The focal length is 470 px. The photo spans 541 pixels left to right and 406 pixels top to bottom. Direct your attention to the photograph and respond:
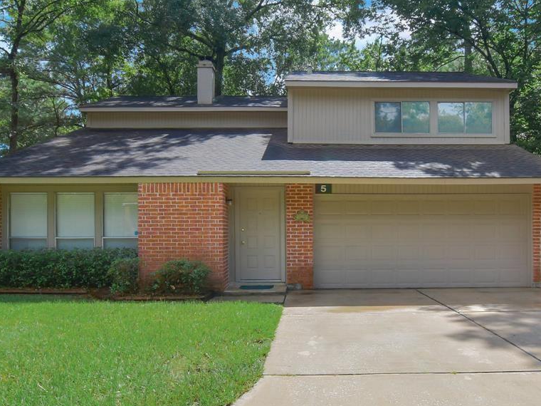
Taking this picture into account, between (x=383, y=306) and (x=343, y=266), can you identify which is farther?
(x=343, y=266)

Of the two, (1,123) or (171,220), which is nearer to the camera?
(171,220)

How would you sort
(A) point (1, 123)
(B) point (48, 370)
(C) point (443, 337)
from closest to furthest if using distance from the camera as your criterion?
1. (B) point (48, 370)
2. (C) point (443, 337)
3. (A) point (1, 123)

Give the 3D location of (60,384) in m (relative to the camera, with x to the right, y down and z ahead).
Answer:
(-1.91, 1.65, 4.28)

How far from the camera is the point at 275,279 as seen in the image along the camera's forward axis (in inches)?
426

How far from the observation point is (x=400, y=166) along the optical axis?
10.3 meters

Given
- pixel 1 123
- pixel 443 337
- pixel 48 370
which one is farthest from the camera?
pixel 1 123

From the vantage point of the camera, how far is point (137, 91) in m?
20.8

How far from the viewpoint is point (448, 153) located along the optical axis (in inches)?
451

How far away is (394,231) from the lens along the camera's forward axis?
11.0 metres

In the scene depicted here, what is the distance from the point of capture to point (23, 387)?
4183mm

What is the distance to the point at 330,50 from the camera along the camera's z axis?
27.9 m

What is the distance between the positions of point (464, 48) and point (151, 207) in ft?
54.1

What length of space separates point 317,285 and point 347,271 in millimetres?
754

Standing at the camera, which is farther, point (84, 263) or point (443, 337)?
point (84, 263)

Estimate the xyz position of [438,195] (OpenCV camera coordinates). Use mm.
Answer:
(3854, -174, 10961)

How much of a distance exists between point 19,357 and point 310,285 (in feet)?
21.5

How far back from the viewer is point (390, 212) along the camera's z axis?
10954 millimetres

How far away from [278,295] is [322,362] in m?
4.40

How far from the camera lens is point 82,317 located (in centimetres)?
704

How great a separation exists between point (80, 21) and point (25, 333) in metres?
17.9

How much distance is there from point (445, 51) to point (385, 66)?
7.92 feet

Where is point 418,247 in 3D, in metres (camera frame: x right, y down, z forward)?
(3.40, 1.02, 10.98)
